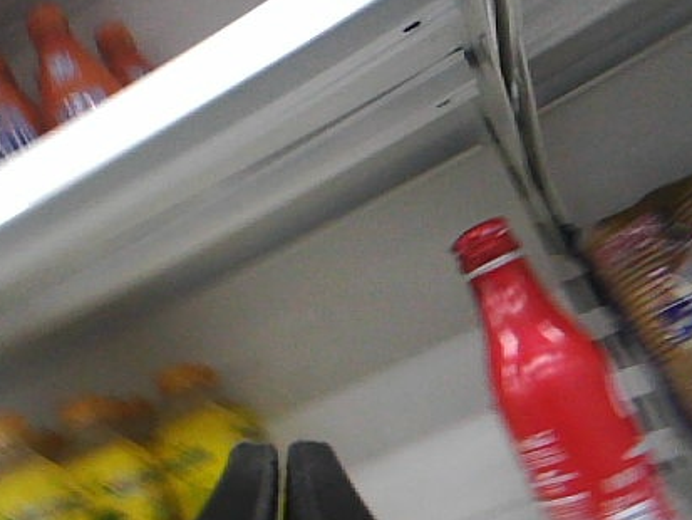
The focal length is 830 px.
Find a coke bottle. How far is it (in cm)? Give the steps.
Pixel: (567, 421)
Edge pixels: (513, 443), (621, 396)
Apparent size = √((621 − 513)² + (443 − 396)²) = 118 px
True size ≈ 5.1 cm
Depth = focal length × true size ÷ apparent size = 830 × 5.1 ÷ 118 = 35.9 cm
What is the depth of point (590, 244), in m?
0.582
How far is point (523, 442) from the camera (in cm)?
37.4
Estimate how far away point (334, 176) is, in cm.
60.2
